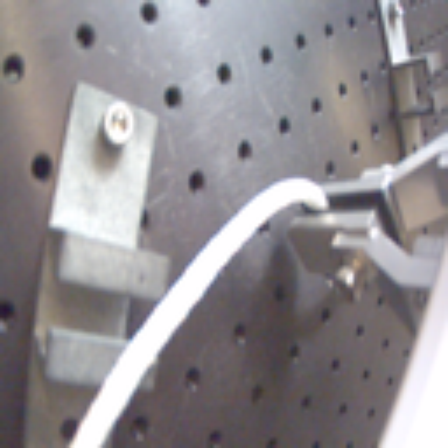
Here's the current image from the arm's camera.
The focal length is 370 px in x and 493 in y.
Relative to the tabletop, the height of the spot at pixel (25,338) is 0.0 cm.
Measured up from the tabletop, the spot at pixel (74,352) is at 2.7 cm.
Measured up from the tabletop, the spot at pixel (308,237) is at 2.8 cm.
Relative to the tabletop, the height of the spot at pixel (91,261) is 2.7 cm.
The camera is 11.3 cm above the tabletop.
